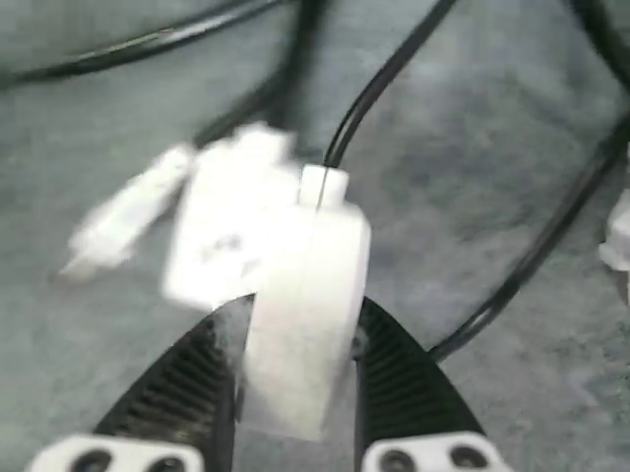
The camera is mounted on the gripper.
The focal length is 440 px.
(1) depth check: the spot at (x=375, y=106) vs the spot at (x=243, y=360), which is farther
Answer in a sentence.
Solution: When the spot at (x=375, y=106) and the spot at (x=243, y=360) are compared by camera distance, the farther is the spot at (x=375, y=106).
(2) Which of these two is further from the camera: the spot at (x=20, y=235), the spot at (x=555, y=96)? Answer in a sentence.
Solution: Depth comparison of the spot at (x=20, y=235) and the spot at (x=555, y=96): the farther is the spot at (x=20, y=235).
(3) Estimate, in the real 3D scene, the distance from the spot at (x=27, y=188) to the spot at (x=216, y=290). Roughly is fine. Answer in a sentence.
Solution: The spot at (x=27, y=188) and the spot at (x=216, y=290) are 0.07 m apart.
(4) Report the depth value at the spot at (x=26, y=252). Roughly is fine. Answer in a sentence.
Solution: Relative to the camera, the spot at (x=26, y=252) sits at a depth of 0.15 m.
(5) Find the distance between the spot at (x=27, y=188) and the camera. Roughly is fine. Answer in a sentence.
Solution: In camera coordinates, the spot at (x=27, y=188) has a depth of 0.14 m.
